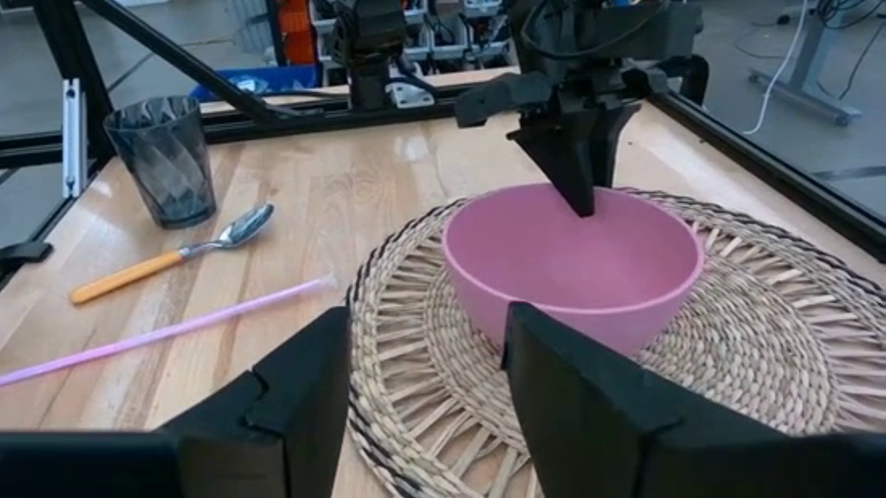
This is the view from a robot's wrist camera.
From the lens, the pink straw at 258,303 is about 41.8 centimetres away.
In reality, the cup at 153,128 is 7.5 centimetres wide.
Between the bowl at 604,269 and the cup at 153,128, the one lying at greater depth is the cup.
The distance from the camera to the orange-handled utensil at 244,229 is 49.0 centimetres.
